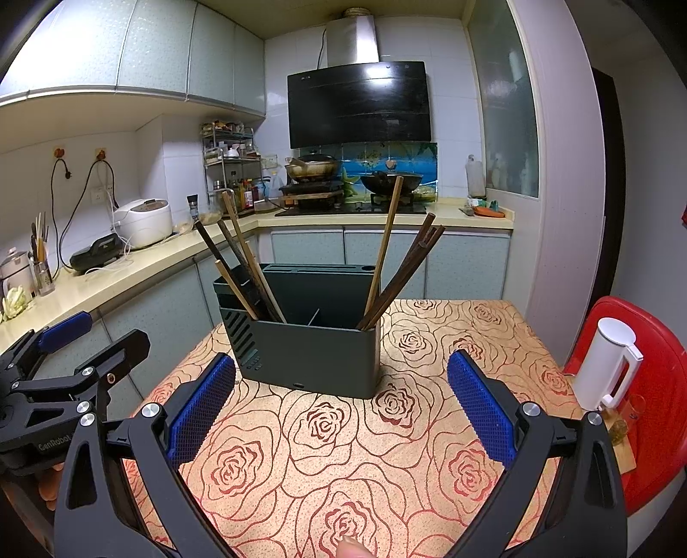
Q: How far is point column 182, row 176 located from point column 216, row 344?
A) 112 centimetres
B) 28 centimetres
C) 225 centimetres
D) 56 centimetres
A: A
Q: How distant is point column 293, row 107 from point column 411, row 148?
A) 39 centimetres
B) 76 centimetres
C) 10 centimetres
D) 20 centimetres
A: B
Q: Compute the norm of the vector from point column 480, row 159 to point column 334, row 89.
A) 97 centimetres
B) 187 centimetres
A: A
